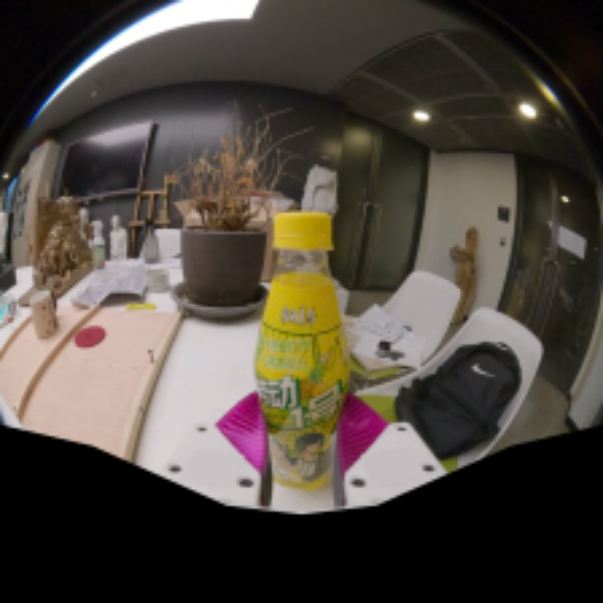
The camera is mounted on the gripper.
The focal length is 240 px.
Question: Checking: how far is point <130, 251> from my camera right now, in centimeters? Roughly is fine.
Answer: 215 cm.

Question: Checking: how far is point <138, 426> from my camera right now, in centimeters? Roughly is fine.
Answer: 21 cm.

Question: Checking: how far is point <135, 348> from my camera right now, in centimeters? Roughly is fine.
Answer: 36 cm.

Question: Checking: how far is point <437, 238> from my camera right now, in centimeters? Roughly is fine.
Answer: 334 cm.

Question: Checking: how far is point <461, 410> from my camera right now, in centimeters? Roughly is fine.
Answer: 51 cm.

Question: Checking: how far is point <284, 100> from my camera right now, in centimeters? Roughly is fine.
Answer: 205 cm.

